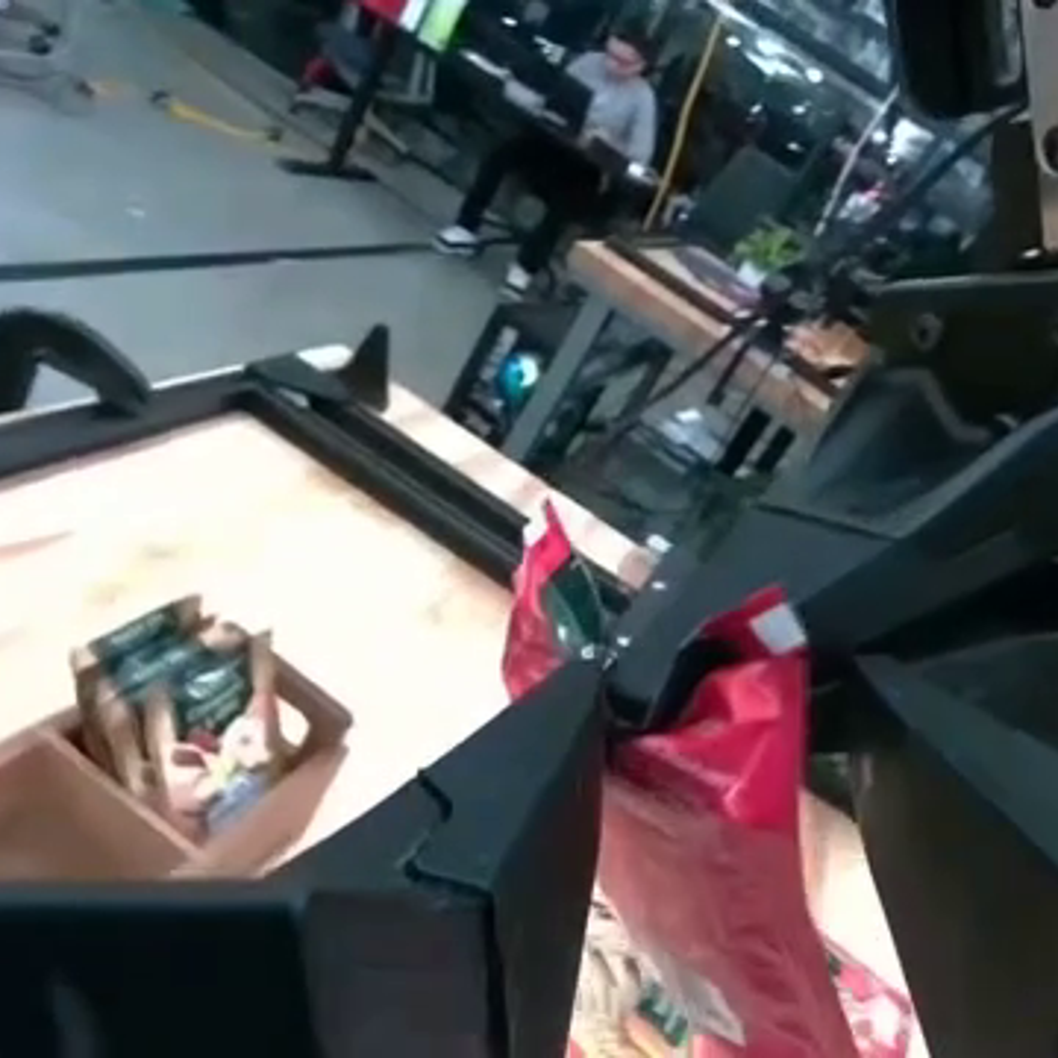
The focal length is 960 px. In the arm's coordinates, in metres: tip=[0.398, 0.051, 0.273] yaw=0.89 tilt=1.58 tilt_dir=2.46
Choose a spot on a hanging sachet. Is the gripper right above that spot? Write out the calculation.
Hanging sachet: pixel (697, 853)
Spot straight below the gripper: (734, 703)
Gap right in the image: about 0.001 m
Gap up in the image: about -0.014 m
Image right, in the arm's axes = (cos(yaw), sin(yaw)) = (cos(0.89), sin(0.89)) = (0.629, 0.777)
Image up, in the arm's axes = (-sin(yaw), cos(yaw)) = (-0.777, 0.629)
Move = gap right * image right + gap up * image up = 0.001 * (0.629, 0.777) + (-0.014) * (-0.777, 0.629) = (0.012, -0.008) m
Goal = tip + move = (0.398, 0.051) + (0.012, -0.008) = (0.410, 0.043) m
Length of the move = sqrt(0.012^2 + (-0.008)^2) = 0.014 m
Lined up (within 0.02 m)? 0.014 < 0.02, so yes
